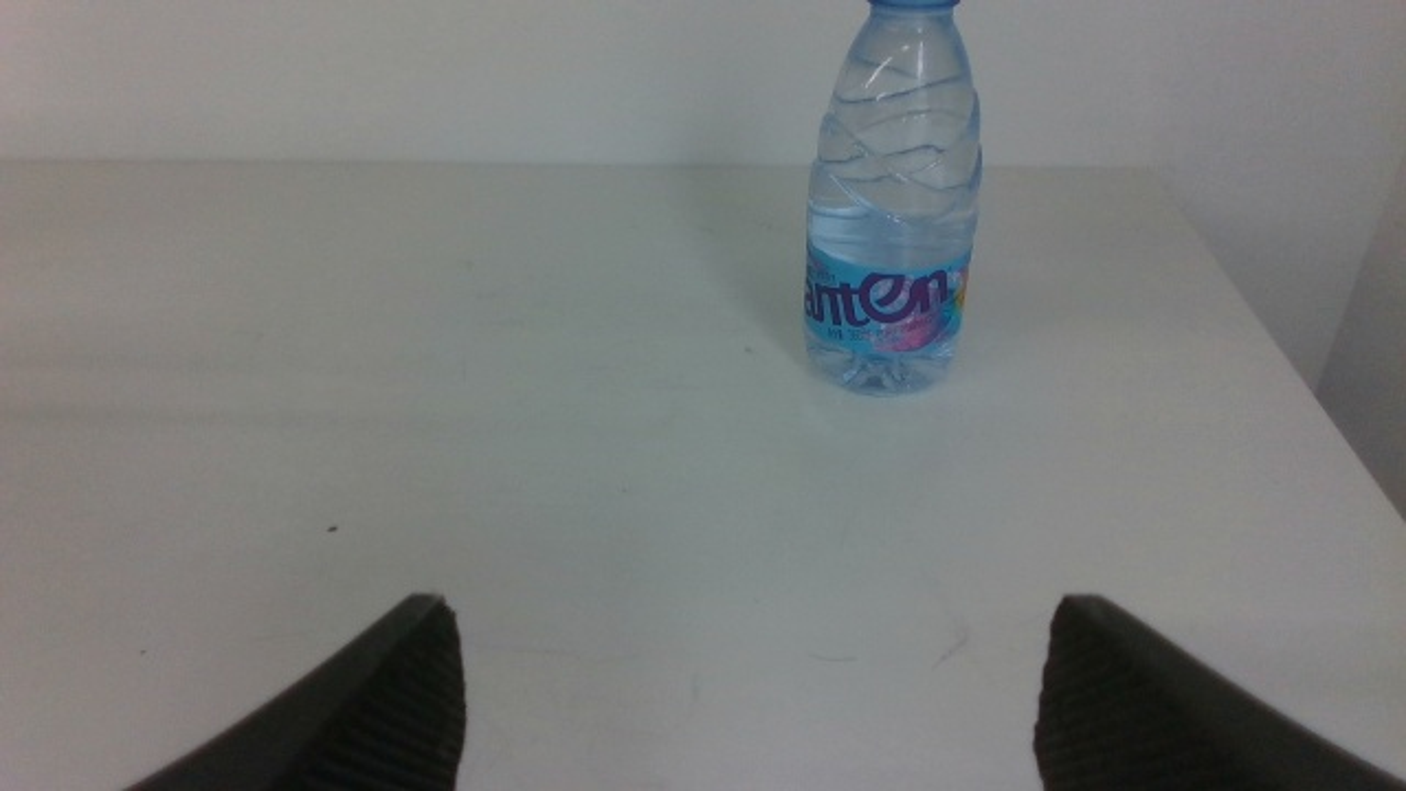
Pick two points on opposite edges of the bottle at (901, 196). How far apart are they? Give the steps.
Physical size ≈ 6.2 cm
Opposite edges: (809, 192), (976, 200)
Size in pixels = √((976 − 809)² + (200 − 192)²) = 167 px
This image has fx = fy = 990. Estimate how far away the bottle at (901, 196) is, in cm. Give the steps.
Depth = focal length × physical size ÷ size in pixels = 990 × 6.2 ÷ 167 = 36.8 cm
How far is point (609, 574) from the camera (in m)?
0.33
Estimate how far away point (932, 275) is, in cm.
37.5
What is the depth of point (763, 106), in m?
0.60
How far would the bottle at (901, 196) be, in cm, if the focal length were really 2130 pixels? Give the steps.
Depth = focal length × physical size ÷ size in pixels = 2130 × 6.2 ÷ 167 = 79.1 cm
